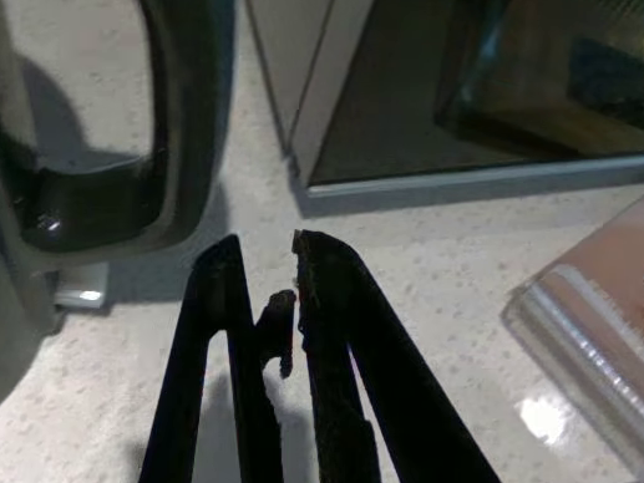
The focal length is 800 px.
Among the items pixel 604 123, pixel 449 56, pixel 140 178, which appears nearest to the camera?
pixel 140 178

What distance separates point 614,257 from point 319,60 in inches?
6.01

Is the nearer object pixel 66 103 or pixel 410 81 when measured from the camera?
pixel 410 81

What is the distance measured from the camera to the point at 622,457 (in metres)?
0.332

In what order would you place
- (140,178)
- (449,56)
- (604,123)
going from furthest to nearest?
1. (604,123)
2. (449,56)
3. (140,178)

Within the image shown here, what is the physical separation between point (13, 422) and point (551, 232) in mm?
248

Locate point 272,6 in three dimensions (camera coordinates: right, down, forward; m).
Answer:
(-0.023, -0.100, 0.348)

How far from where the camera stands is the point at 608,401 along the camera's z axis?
32.8cm

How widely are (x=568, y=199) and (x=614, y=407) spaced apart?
10.4cm

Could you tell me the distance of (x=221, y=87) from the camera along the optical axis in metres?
0.166

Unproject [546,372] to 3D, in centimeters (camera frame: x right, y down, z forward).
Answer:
(9.2, 5.6, 34.5)

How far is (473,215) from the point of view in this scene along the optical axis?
0.373 metres

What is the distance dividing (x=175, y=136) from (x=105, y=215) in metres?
0.058

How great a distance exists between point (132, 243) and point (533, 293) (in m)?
0.181

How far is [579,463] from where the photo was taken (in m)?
0.330

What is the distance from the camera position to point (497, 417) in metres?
0.332

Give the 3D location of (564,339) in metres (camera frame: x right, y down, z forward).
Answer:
(0.096, 0.040, 0.332)

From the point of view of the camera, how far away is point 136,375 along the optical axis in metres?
0.303

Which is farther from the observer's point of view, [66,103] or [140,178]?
[66,103]

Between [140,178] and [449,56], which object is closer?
[140,178]

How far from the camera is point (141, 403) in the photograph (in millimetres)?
299

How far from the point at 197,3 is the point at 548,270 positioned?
23.0 cm

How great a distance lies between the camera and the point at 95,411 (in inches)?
11.56
